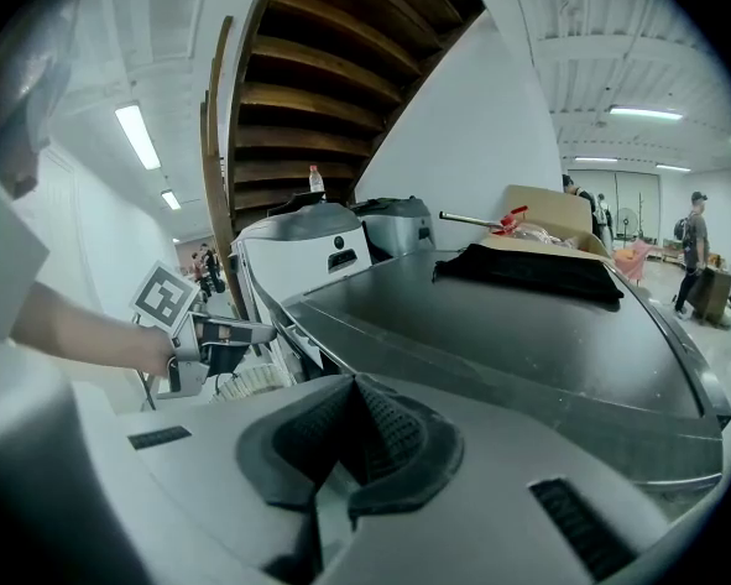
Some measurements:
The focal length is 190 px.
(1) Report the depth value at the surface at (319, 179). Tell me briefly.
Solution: 799mm, roughly.
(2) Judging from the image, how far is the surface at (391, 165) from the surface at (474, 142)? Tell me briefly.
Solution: Estimated: 713mm.
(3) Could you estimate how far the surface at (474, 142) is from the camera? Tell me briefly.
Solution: Roughly 967mm.
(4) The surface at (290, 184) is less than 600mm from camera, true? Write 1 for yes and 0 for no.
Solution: 0
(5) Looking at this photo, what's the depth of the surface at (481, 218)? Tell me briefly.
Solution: 1195mm.
